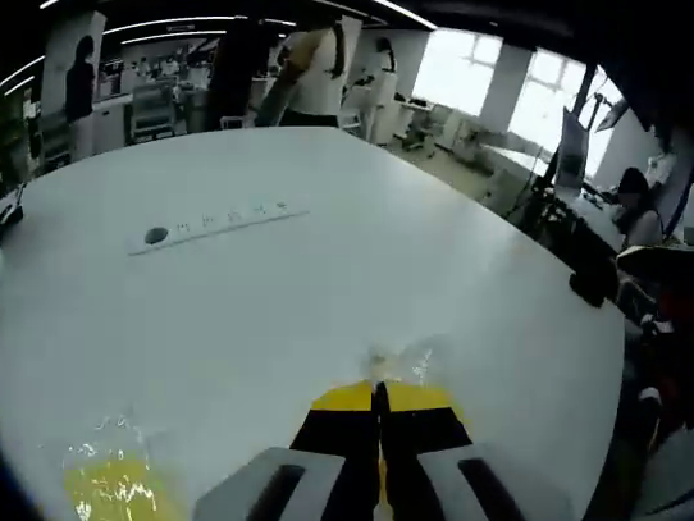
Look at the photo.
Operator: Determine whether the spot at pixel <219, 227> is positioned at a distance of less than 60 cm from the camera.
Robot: Yes.
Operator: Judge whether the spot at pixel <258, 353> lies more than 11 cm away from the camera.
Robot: Yes.
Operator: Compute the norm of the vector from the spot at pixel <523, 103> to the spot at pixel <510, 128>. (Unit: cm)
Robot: 55.5
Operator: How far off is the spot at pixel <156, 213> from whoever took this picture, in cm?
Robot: 37.2
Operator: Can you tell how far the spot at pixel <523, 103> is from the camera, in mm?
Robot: 3300
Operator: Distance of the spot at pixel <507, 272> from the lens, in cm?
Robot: 41.3
